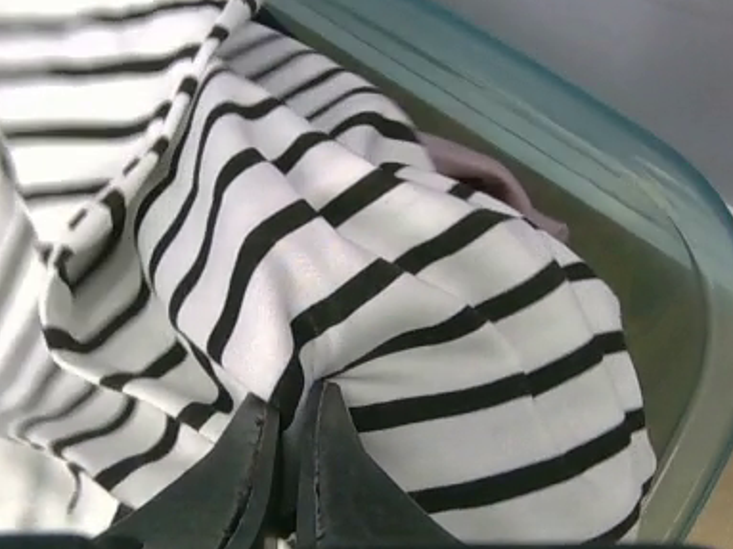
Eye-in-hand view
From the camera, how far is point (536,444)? approx. 14.8cm
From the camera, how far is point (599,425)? approx. 15.4cm
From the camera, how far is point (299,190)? approx. 16.8cm
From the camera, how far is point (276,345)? approx. 14.5cm
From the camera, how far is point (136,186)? approx. 19.1cm
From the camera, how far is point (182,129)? approx. 19.0cm
